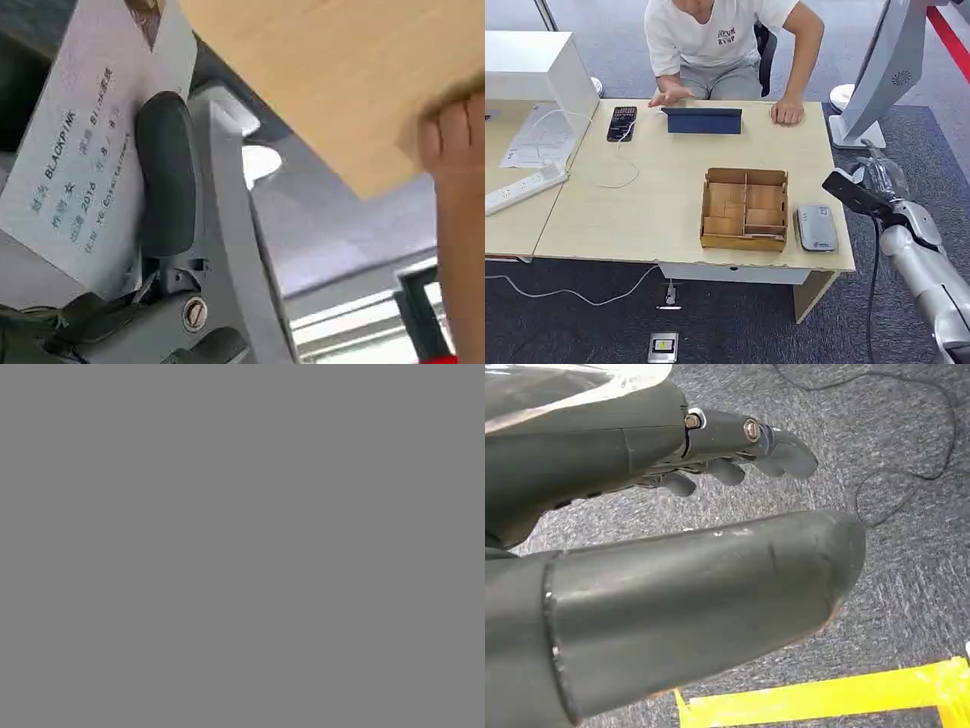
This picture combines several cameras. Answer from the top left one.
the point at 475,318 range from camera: 56.5 cm
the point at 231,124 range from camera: 165.2 cm
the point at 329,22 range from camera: 34.2 cm
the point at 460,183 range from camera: 49.1 cm
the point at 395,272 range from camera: 367.3 cm
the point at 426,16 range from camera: 36.5 cm
